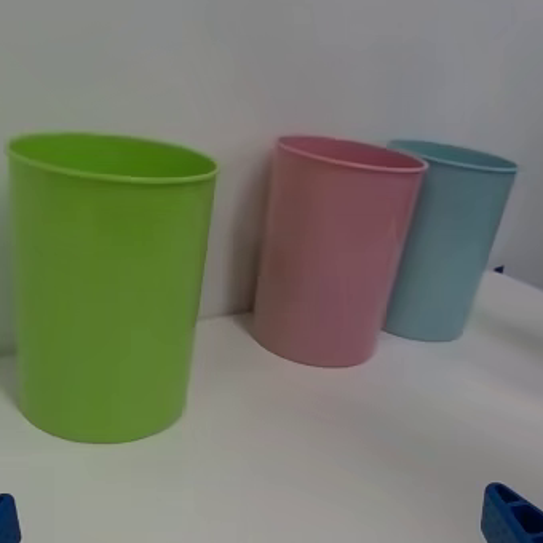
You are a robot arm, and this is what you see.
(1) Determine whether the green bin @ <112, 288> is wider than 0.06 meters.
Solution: Yes
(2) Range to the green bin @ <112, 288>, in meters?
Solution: 0.444 meters from the camera.
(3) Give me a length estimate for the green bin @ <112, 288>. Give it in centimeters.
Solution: I'd say 26.1 centimeters.
